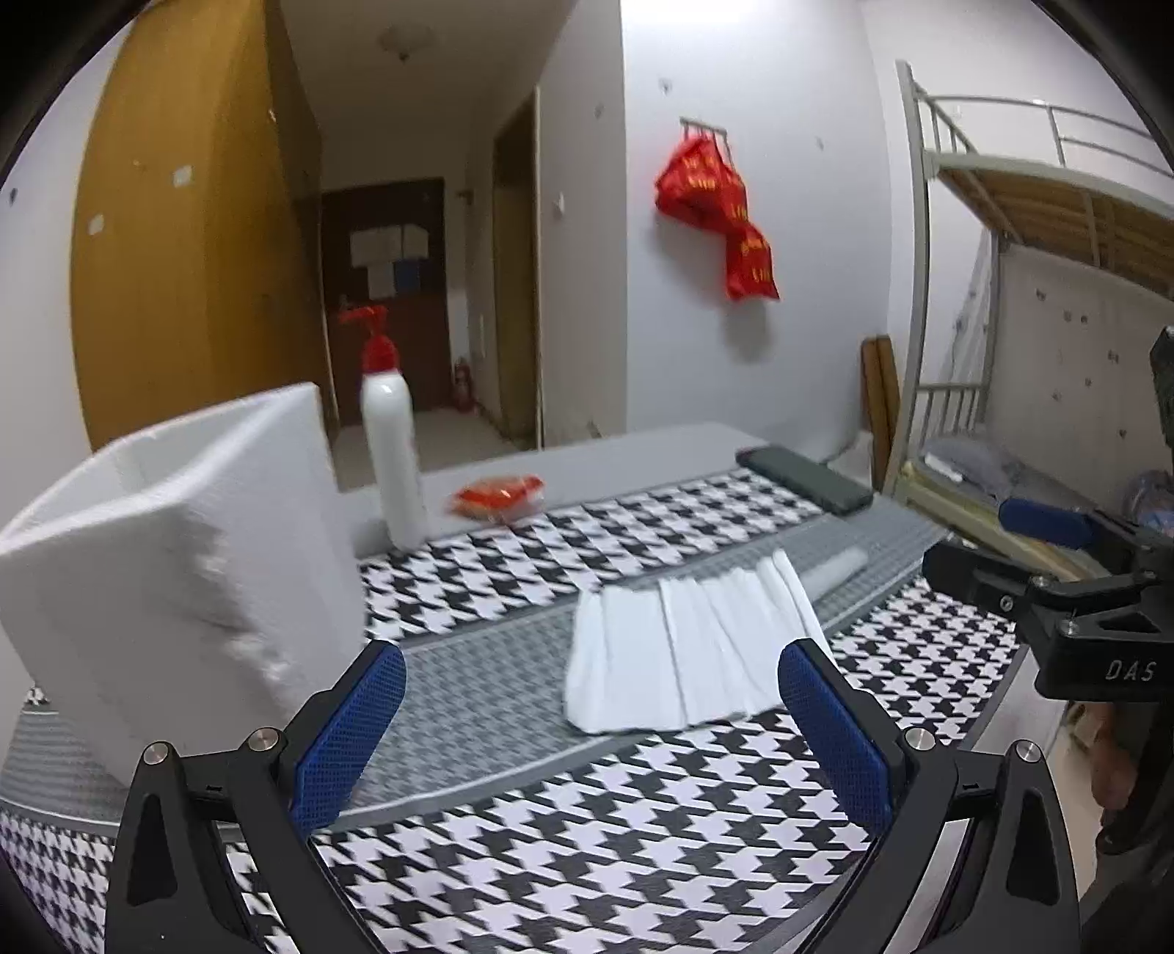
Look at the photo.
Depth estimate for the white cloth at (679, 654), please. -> Roughly 250 mm.
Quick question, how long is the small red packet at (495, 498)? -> It's about 89 mm long.
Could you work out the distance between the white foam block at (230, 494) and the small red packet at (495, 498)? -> Somewhere around 291 mm.
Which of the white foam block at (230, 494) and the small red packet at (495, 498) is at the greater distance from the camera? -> The small red packet is the farther one.
